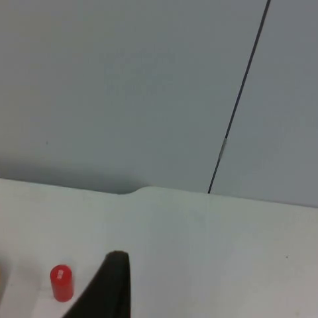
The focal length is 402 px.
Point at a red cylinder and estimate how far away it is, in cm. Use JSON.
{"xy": [62, 283], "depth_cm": 54.6}
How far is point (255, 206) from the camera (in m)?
0.736
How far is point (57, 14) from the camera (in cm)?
50.5
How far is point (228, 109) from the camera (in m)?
0.586
